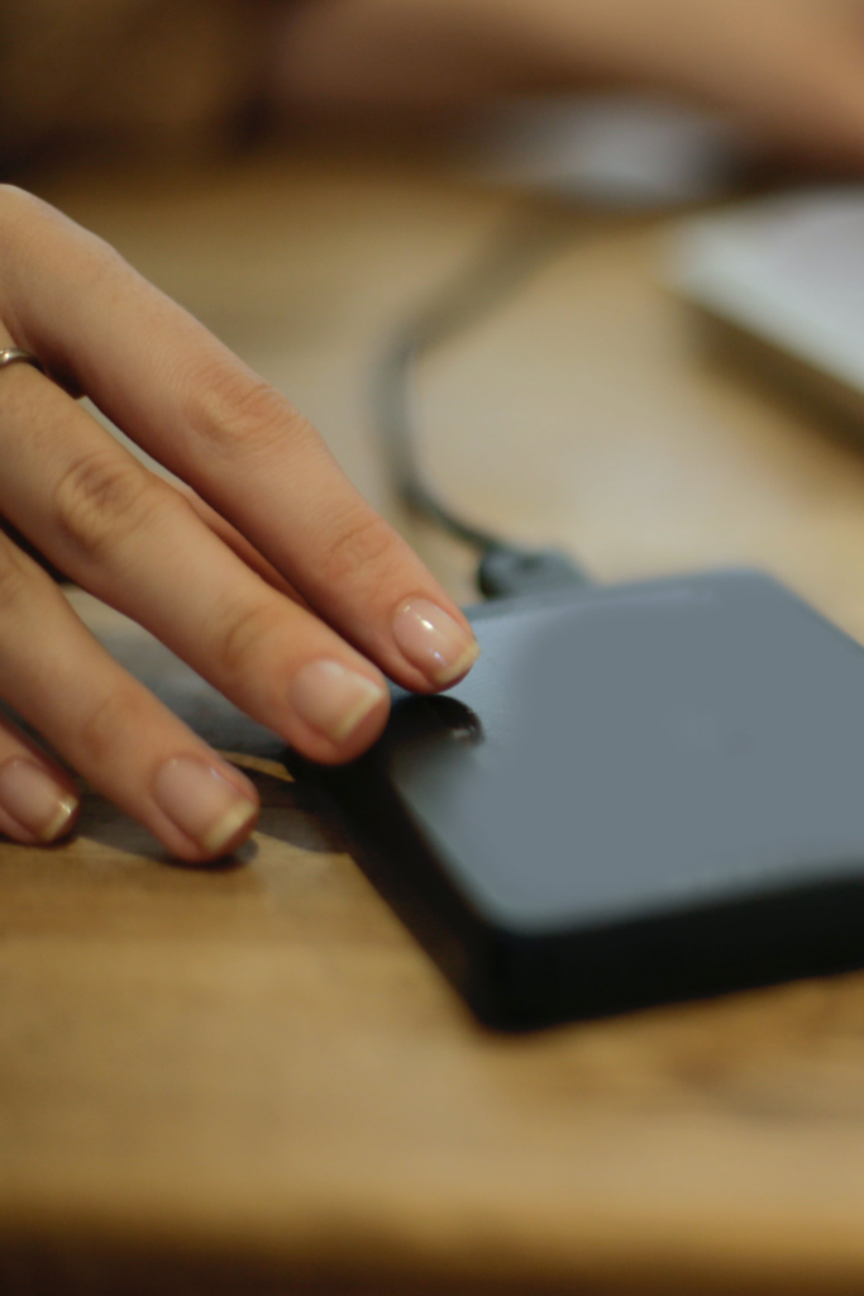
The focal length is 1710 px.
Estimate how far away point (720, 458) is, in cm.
33.9
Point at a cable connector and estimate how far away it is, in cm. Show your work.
Location: (526, 572)
Opposite edges: (477, 573), (582, 571)
Size in pixels = sqrt((582 - 477)^2 + (573 - 571)^2) = 105 px
True size ≈ 1.7 cm
Depth = focal length * true size / size in pixels = 1710 * 1.7 / 105 = 27.7 cm
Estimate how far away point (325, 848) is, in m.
0.22
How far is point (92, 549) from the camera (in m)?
0.24
